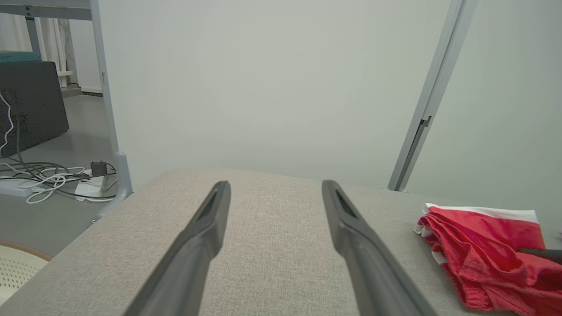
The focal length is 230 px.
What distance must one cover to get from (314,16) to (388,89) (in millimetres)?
293

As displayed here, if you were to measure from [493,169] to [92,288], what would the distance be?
105.9 centimetres

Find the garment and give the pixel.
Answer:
(479,254)

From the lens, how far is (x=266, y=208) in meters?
0.369

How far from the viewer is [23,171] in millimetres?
1007

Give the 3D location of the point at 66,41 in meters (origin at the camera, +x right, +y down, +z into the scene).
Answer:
(-2.534, -1.381, 2.675)

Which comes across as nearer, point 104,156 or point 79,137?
point 104,156

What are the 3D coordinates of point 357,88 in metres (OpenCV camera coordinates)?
(0.225, -0.207, 0.691)

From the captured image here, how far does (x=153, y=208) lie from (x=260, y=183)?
191 mm

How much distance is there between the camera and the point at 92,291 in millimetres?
216

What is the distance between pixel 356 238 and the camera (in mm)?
71

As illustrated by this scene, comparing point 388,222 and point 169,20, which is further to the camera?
point 169,20

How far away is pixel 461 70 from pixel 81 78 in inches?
147.96

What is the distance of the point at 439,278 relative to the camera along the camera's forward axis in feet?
0.870

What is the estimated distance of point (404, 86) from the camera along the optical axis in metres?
0.681

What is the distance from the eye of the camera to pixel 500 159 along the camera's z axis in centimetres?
74.0

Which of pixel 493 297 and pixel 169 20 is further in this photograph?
pixel 169 20

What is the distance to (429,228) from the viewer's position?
0.299 meters
